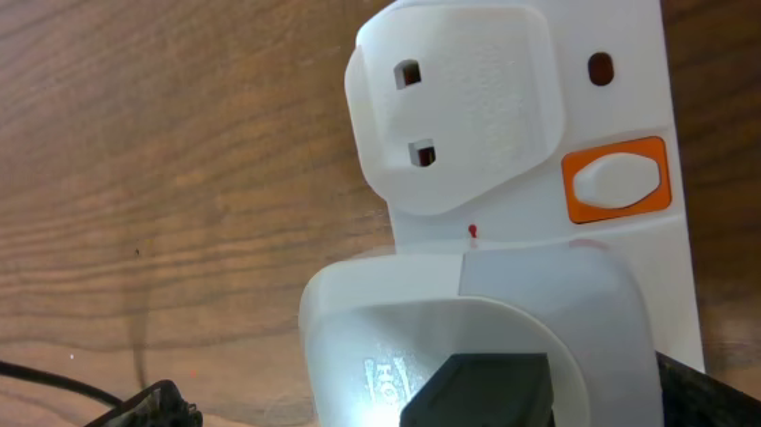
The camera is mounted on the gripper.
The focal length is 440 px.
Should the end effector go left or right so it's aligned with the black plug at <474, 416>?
Easy: right.

